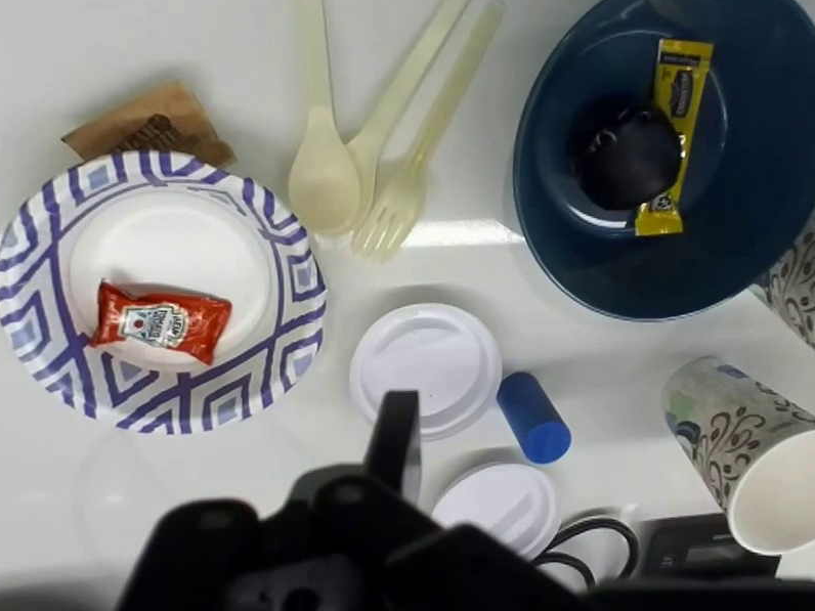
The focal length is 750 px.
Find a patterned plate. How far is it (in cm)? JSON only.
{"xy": [291, 255], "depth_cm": 38.0}
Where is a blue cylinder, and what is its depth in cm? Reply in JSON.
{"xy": [530, 415], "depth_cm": 43.6}
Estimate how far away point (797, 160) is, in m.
0.408
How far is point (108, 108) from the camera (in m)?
0.364
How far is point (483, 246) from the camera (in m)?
0.440
